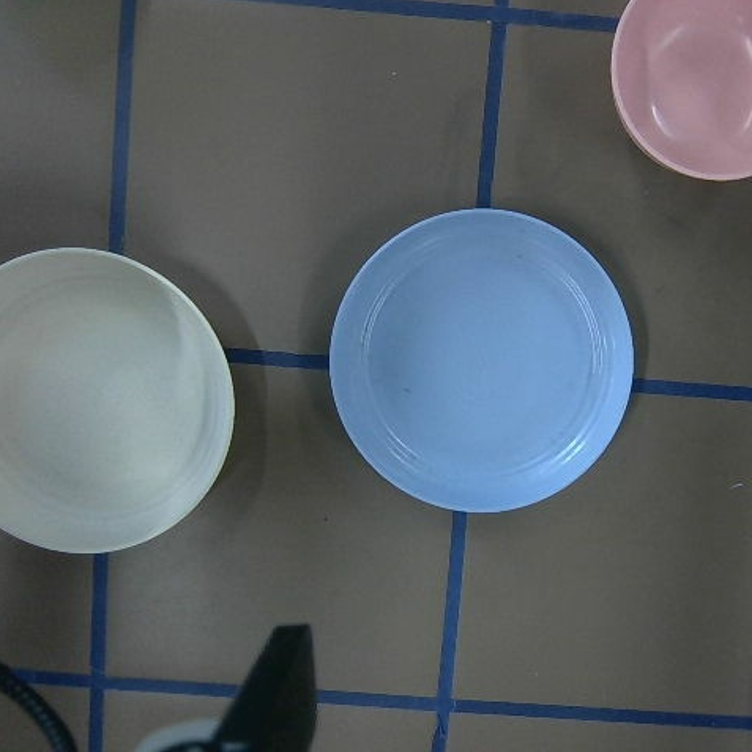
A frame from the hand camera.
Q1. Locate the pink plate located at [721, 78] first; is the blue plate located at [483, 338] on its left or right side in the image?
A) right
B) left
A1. B

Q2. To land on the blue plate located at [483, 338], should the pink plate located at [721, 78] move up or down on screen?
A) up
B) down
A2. B

